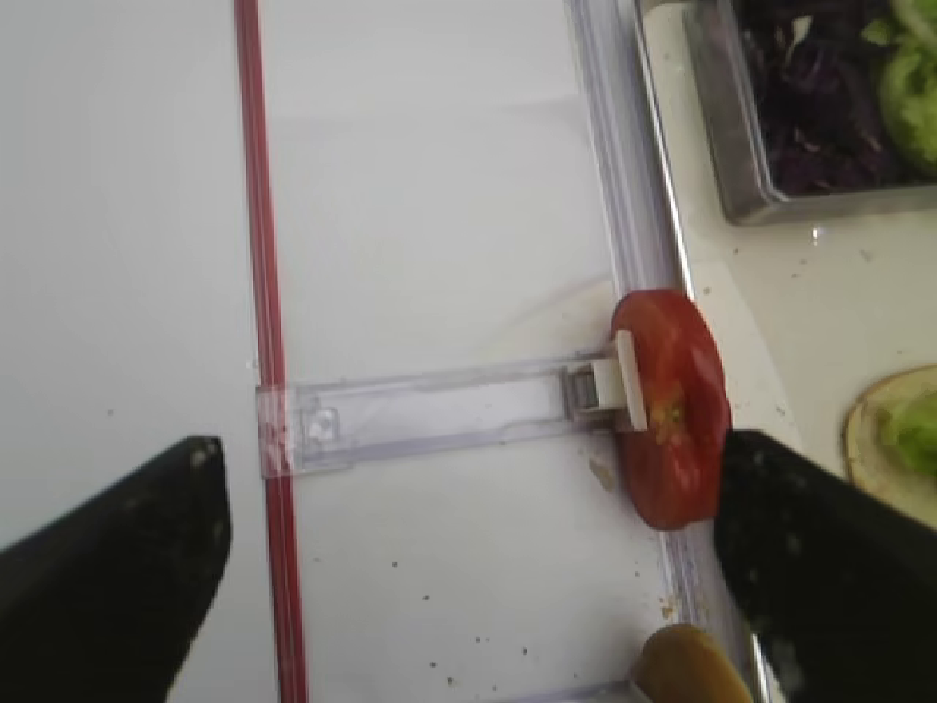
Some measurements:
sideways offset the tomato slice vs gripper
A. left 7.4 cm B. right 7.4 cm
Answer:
B
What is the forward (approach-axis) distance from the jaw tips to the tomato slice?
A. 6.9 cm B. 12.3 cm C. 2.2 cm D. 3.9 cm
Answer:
B
